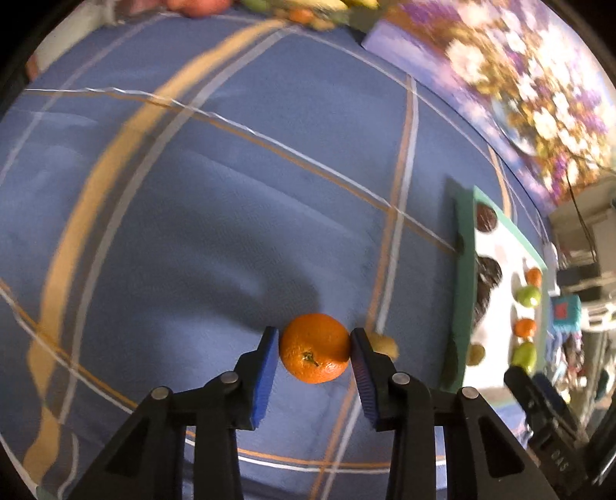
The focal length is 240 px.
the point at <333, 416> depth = 139mm.
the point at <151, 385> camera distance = 105mm.
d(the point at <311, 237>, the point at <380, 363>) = 95mm.
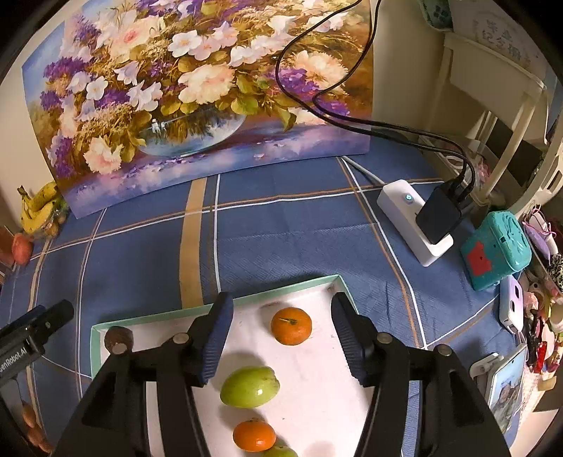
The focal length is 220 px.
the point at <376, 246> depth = 236mm.
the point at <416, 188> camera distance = 287mm.
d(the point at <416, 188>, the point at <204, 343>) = 348mm.
